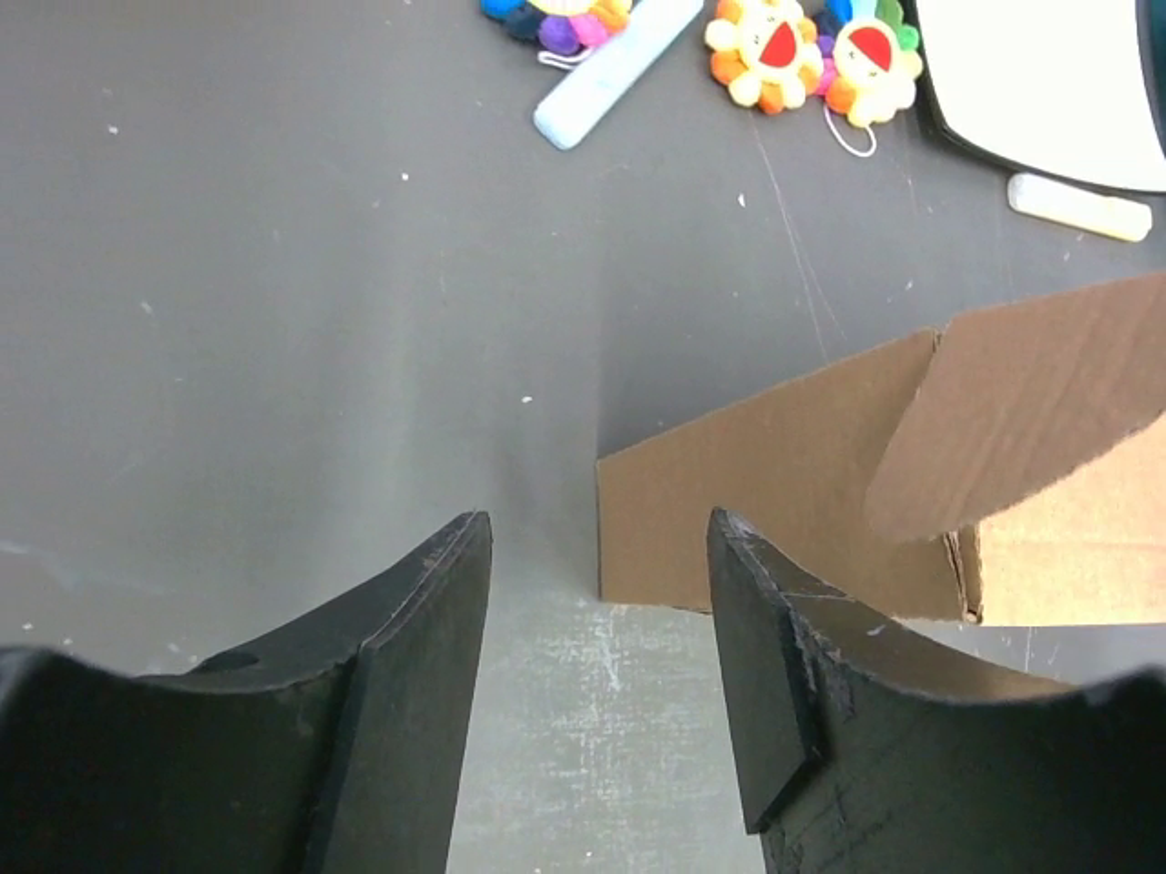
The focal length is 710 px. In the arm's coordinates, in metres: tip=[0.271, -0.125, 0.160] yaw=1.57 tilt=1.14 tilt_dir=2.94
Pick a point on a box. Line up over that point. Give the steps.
Box: at (970, 472)
Going straight down, the gripper lands at: (455, 564)
Offset right in the picture ≈ 0.055 m
Offset up in the picture ≈ 0.008 m
Picture right, in the arm's axes = (cos(yaw), sin(yaw)) = (cos(1.57), sin(1.57)) = (0.001, 1.000)
Picture up, in the arm's axes = (-sin(yaw), cos(yaw)) = (-1.000, 0.001)
Move = offset right × picture right + offset up × picture up = 0.055 × (0.001, 1.000) + 0.008 × (-1.000, 0.001) = (-0.008, 0.055) m
New position = tip + move = (0.271, -0.125) + (-0.008, 0.055) = (0.263, -0.070) m
Length of the move = √((-0.008)² + 0.055²) = 0.056 m
Lined up to begin with (within 0.02 m)? 0.056 ≥ 0.02, so no
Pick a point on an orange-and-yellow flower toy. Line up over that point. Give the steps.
Orange-and-yellow flower toy: at (762, 40)
Going straight down, the gripper lands at: (455, 564)
Offset right in the picture ≈ 0.136 m
Offset up in the picture ≈ 0.263 m
Picture right, in the arm's axes = (cos(yaw), sin(yaw)) = (cos(1.57), sin(1.57)) = (0.001, 1.000)
Picture up, in the arm's axes = (-sin(yaw), cos(yaw)) = (-1.000, 0.001)
Move = offset right × picture right + offset up × picture up = 0.136 × (0.001, 1.000) + 0.263 × (-1.000, 0.001) = (-0.263, 0.136) m
New position = tip + move = (0.271, -0.125) + (-0.263, 0.136) = (0.008, 0.011) m
Length of the move = √((-0.263)² + 0.136²) = 0.296 m
Lined up to begin with (within 0.02 m)? 0.296 ≥ 0.02, so no
